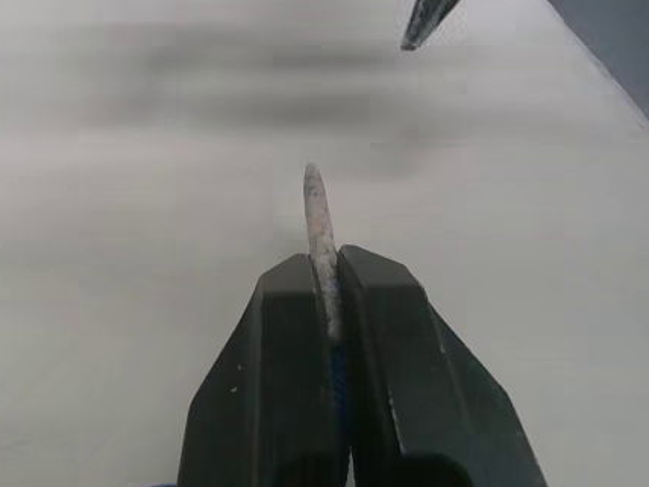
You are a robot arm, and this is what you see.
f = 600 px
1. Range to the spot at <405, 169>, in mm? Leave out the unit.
159
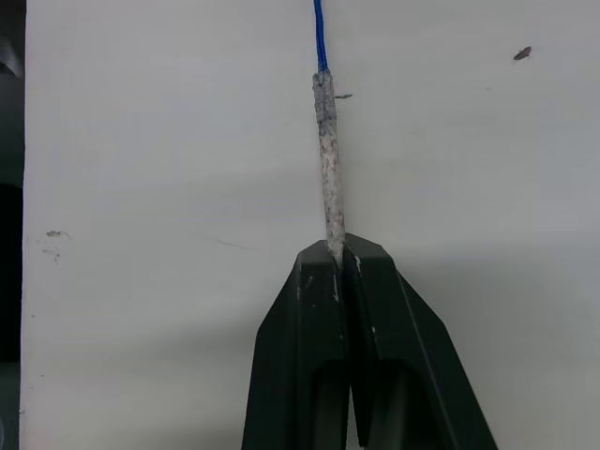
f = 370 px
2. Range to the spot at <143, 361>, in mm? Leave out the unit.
95
